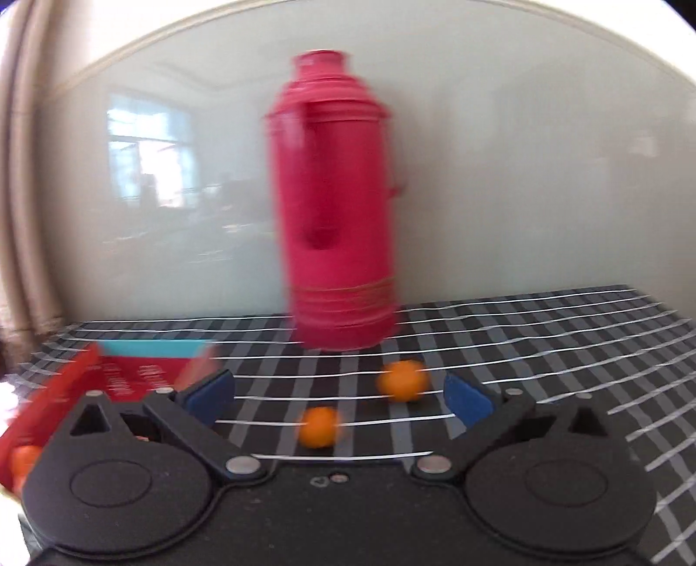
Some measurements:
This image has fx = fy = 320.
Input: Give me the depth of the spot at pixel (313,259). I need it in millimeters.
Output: I'd estimate 355 mm.
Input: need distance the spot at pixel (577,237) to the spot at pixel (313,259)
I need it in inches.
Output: Around 18.5 in, point to point.
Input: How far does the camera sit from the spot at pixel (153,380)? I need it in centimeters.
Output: 32.2 cm or so.
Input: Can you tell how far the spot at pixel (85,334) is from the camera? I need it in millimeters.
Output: 472 mm from the camera.
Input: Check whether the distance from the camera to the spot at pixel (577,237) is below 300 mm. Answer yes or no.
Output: No.
